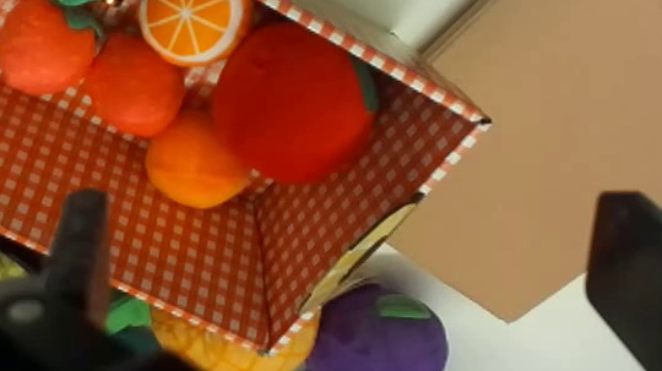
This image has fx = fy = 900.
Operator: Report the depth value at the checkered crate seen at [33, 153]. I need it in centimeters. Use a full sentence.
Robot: Relative to the camera, the checkered crate seen at [33, 153] sits at a depth of 46.7 cm.
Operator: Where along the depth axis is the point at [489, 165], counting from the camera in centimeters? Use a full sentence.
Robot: The point at [489, 165] has a depth from the camera of 52.9 cm.
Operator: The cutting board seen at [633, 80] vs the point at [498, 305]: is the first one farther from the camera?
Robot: no
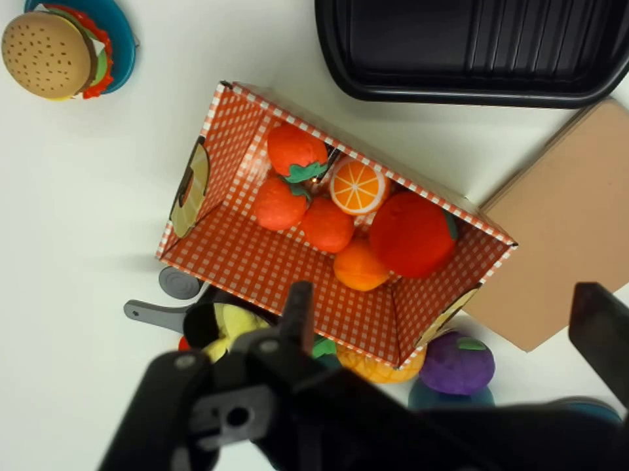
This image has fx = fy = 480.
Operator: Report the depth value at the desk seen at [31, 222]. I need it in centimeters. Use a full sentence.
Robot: Relative to the camera, the desk seen at [31, 222] sits at a depth of 56.9 cm.
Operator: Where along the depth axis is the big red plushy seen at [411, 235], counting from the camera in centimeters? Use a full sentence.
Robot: The big red plushy seen at [411, 235] has a depth from the camera of 41.8 cm.
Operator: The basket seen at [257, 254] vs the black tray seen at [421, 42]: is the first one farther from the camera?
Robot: yes
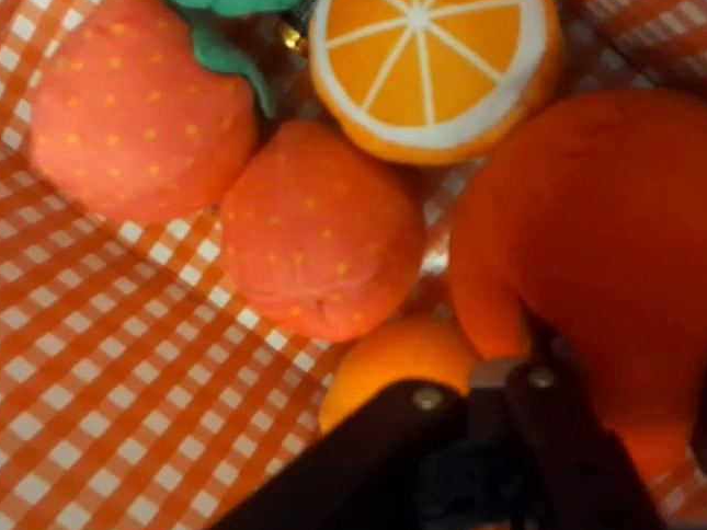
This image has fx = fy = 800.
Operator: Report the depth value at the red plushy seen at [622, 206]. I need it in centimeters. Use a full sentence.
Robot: Relative to the camera, the red plushy seen at [622, 206] sits at a depth of 13.1 cm.
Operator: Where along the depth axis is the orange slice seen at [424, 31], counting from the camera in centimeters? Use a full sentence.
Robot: The orange slice seen at [424, 31] has a depth from the camera of 16.5 cm.
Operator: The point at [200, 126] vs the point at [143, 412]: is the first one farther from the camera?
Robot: no
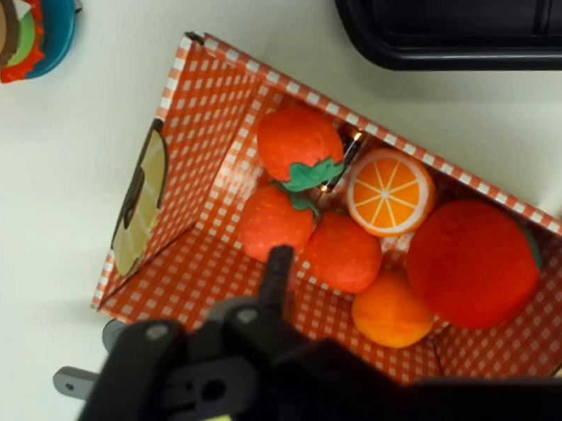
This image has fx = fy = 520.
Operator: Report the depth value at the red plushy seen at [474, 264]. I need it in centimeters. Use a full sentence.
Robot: Relative to the camera, the red plushy seen at [474, 264] sits at a depth of 29.0 cm.
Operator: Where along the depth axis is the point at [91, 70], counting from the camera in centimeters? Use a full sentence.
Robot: The point at [91, 70] has a depth from the camera of 36.5 cm.
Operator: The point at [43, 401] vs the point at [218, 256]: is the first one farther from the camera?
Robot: yes
